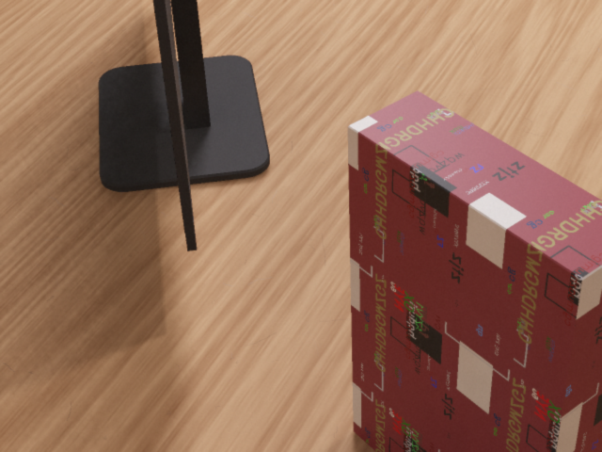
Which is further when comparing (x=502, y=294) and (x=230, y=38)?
(x=230, y=38)

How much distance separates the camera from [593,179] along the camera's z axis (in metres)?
1.142

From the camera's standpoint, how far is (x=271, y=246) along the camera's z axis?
1.086 meters

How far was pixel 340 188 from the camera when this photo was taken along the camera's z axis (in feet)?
3.762

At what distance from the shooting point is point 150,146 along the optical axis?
1.197m

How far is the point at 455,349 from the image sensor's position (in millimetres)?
742

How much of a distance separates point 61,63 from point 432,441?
0.721 m

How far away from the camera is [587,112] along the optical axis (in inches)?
48.34

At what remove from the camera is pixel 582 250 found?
63.1cm

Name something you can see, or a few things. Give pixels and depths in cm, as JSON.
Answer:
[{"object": "monitor", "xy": [209, 123], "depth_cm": 121.6}]

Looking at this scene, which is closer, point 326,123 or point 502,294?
point 502,294

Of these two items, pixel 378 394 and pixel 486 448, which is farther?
pixel 378 394

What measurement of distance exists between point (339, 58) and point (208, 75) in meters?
0.150

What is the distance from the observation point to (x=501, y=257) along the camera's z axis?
0.661 meters

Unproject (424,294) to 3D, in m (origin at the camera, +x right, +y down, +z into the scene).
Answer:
(0.078, 0.043, 0.742)

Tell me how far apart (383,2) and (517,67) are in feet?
0.682

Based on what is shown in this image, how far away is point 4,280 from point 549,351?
0.573m

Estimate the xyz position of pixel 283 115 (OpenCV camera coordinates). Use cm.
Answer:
(-1.8, -11.7, 124.7)
